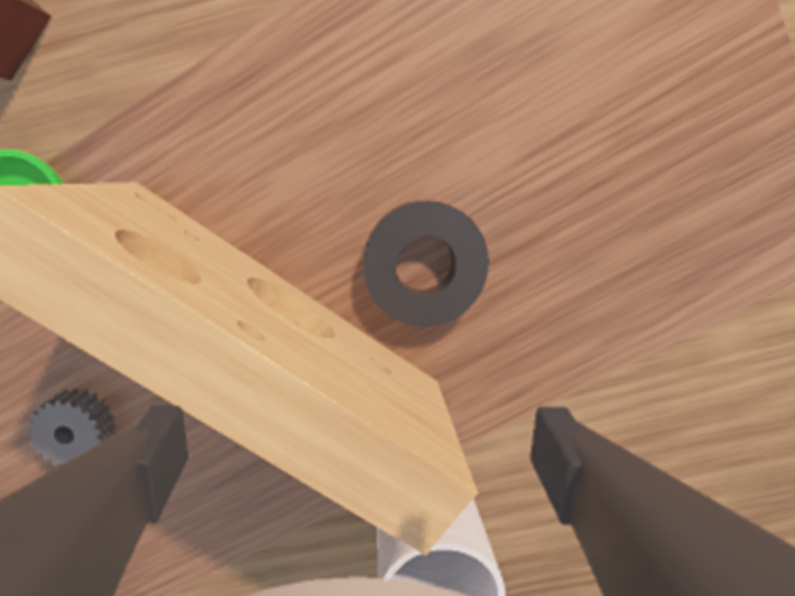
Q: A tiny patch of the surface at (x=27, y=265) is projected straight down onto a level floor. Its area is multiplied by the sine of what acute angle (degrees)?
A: 90
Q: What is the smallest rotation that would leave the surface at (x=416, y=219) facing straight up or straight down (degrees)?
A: 0
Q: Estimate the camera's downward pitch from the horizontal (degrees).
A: 78
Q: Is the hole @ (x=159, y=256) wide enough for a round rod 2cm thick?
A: Yes
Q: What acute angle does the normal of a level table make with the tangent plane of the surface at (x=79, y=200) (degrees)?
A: 0
